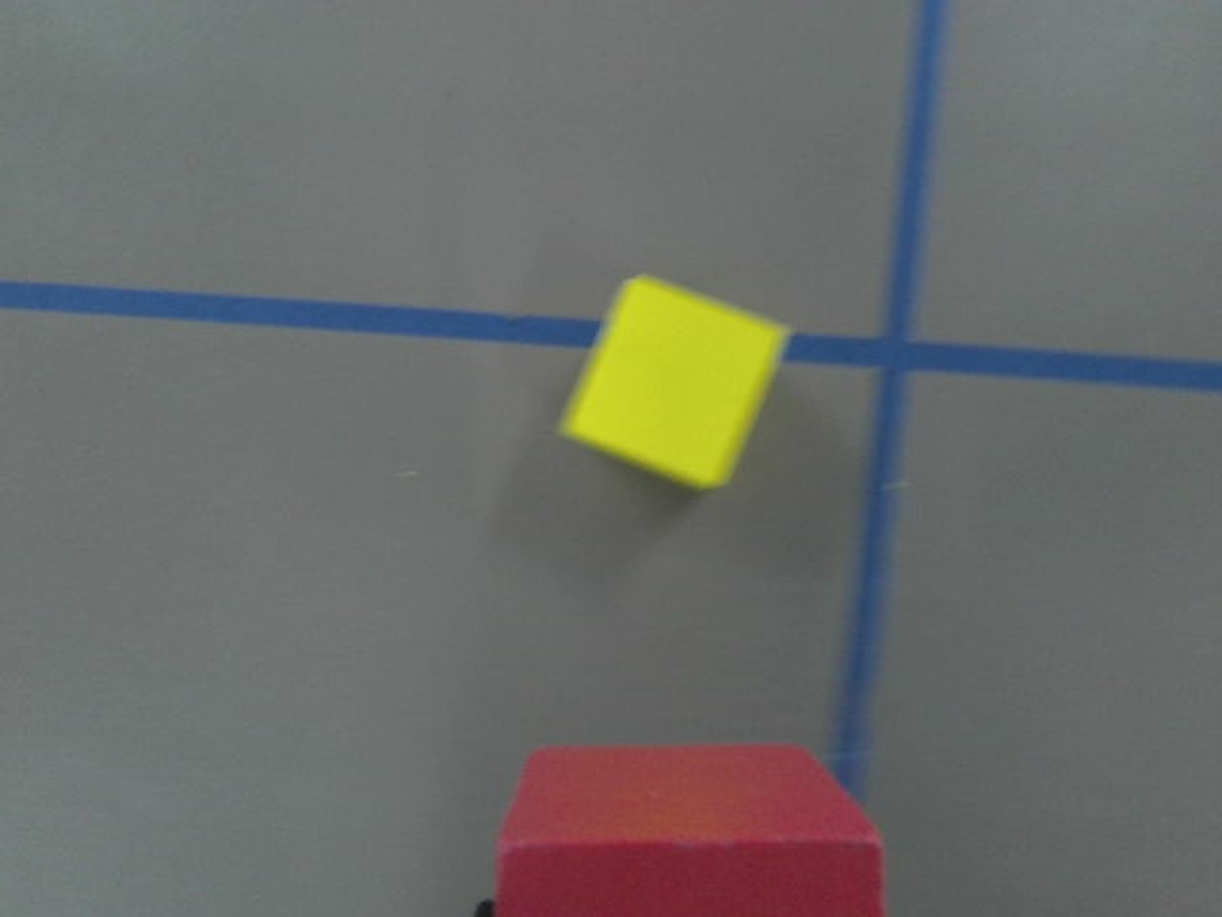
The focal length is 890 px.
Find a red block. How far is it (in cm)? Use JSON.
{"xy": [701, 830], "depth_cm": 12.7}
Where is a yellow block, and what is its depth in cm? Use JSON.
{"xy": [680, 367], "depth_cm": 24.7}
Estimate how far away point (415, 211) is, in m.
0.290
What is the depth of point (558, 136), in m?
0.290
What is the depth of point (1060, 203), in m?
0.294
